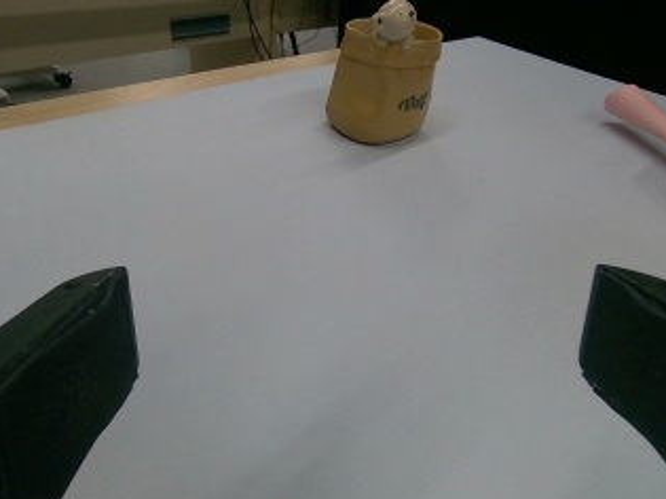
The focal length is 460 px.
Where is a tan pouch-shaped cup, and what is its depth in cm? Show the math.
Position in the image: (381, 87)
Edge pixels: (370, 142), (390, 42)
Apparent size = sqrt((390 - 370)^2 + (142 - 42)^2) = 102 px
True size ≈ 7.1 cm
Distance = focal length * true size / apparent size = 460 * 7.1 / 102 = 32.0 cm
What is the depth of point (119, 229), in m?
0.256
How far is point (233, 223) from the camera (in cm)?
27.0
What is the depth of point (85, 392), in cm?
7.1
